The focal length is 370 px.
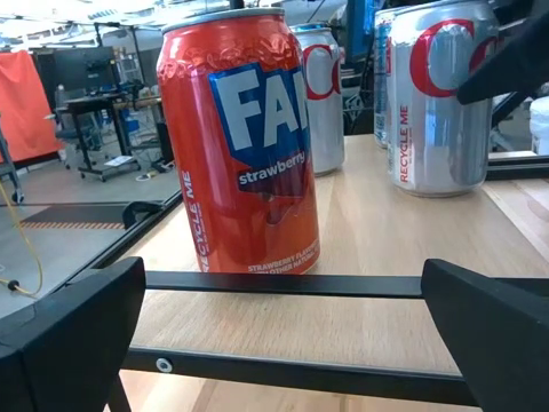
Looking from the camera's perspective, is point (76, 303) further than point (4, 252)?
No

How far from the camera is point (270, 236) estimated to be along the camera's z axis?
0.631 ft

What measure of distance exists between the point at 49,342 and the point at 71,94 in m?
4.868

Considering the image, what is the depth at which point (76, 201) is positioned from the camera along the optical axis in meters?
3.792

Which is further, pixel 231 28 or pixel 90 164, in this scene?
pixel 90 164

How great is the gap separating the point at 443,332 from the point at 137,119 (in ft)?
18.627

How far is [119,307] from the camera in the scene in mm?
87

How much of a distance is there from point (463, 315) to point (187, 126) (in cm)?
14.0

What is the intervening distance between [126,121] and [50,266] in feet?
9.902

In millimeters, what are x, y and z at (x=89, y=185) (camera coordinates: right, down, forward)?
(-2209, -238, 4279)

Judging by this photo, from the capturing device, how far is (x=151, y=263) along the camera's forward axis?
20.77 inches

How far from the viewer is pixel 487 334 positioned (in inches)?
3.34

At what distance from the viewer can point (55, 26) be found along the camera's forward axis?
16.101ft

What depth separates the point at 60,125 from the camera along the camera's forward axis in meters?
4.993

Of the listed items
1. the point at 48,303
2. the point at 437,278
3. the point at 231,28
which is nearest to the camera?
the point at 48,303

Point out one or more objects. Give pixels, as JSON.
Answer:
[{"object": "Fanta can", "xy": [243, 144]}]

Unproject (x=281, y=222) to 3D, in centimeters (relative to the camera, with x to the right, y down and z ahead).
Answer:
(0.3, 0.9, 19.3)

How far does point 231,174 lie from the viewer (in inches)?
7.10
